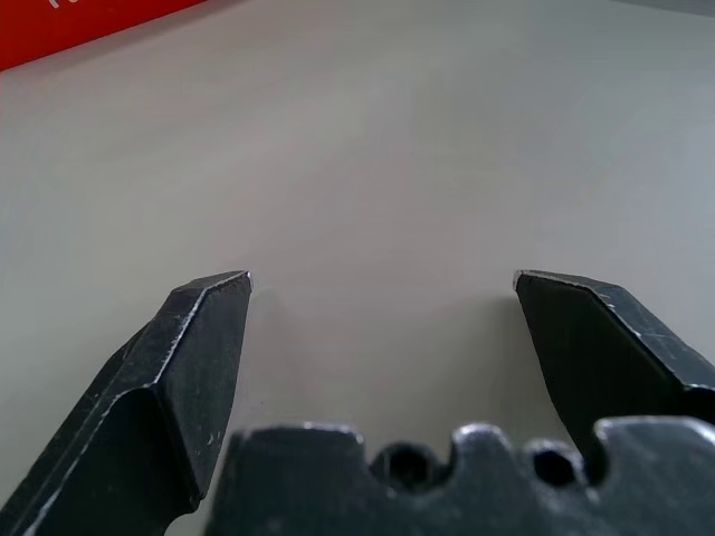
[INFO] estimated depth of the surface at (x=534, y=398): 89mm
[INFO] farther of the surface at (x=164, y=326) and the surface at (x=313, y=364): the surface at (x=313, y=364)
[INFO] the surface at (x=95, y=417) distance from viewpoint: 54mm
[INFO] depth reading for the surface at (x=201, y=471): 67mm
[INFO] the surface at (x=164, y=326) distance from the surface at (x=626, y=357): 69mm
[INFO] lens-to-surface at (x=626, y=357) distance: 64mm
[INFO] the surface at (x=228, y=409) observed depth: 82mm
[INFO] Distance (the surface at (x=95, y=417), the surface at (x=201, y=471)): 20mm
